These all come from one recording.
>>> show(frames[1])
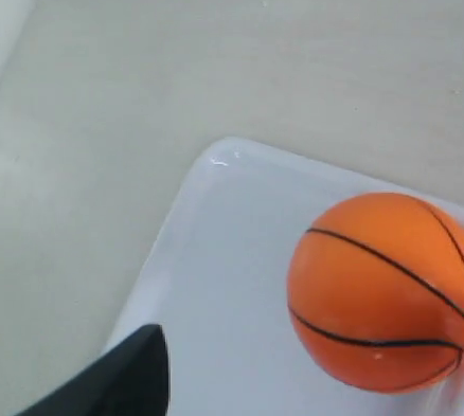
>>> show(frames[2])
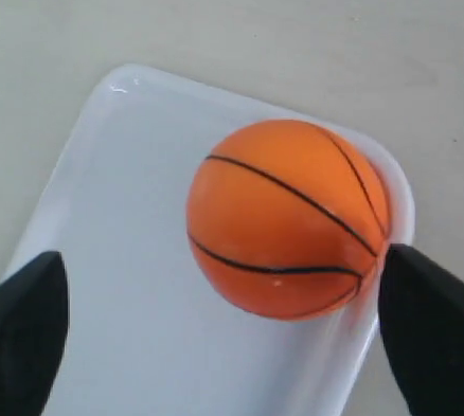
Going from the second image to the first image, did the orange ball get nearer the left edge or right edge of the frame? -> right edge
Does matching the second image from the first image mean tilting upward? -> no
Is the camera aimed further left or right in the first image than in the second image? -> left
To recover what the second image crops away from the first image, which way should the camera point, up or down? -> up
